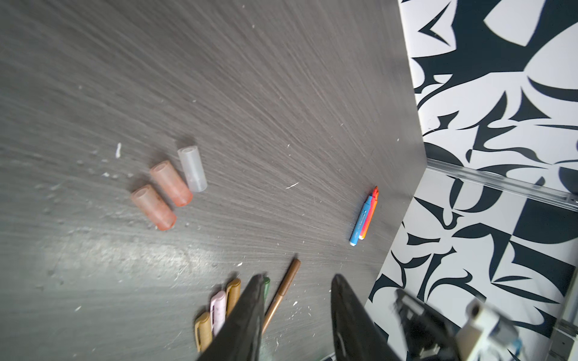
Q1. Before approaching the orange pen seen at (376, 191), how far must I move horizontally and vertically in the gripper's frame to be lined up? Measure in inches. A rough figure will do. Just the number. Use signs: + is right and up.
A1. [8, -6]

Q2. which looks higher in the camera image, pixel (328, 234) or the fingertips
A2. pixel (328, 234)

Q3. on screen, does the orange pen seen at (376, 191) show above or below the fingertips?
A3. above

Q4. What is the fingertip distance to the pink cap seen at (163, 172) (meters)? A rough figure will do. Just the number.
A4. 0.13

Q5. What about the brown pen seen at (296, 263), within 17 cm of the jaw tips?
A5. no

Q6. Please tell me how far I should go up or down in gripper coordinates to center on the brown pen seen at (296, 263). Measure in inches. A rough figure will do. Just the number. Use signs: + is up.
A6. -7

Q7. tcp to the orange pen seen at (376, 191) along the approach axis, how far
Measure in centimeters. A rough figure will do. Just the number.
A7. 35

